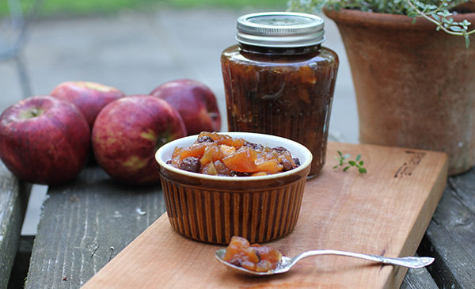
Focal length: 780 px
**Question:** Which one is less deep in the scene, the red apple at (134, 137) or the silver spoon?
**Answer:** The silver spoon.

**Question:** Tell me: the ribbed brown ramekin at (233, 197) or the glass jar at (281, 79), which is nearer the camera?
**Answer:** The ribbed brown ramekin.

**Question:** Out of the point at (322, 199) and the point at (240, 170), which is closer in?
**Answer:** The point at (240, 170).

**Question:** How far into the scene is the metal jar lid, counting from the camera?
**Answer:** About 618mm.

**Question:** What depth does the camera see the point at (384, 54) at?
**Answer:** About 724mm.

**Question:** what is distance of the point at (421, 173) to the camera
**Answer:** About 695mm.

